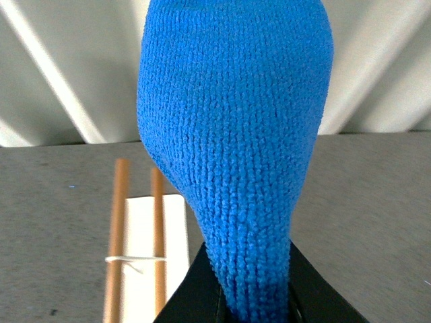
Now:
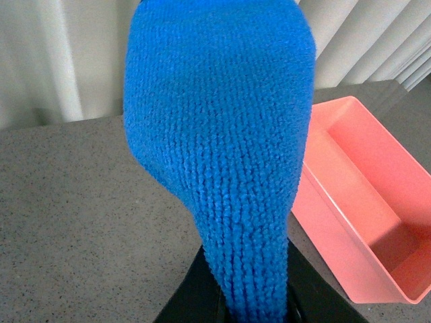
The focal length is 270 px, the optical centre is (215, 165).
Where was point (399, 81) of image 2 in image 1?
out of view
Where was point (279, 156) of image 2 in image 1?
moved
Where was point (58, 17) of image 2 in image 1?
[351, 55]
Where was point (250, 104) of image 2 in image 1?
moved
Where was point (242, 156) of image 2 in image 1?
moved
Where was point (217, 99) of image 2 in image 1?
moved
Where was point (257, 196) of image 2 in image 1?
moved
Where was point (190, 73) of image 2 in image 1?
moved
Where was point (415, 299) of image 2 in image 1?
out of view
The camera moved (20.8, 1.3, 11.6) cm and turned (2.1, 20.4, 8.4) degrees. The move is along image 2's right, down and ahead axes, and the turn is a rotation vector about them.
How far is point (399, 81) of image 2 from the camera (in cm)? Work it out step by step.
In image 1: out of view, so can't triangulate
Estimated depth ≈ 92.5 cm
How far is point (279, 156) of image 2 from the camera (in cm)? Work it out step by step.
In image 1: it moved, so can't triangulate
Estimated depth ≈ 7.6 cm
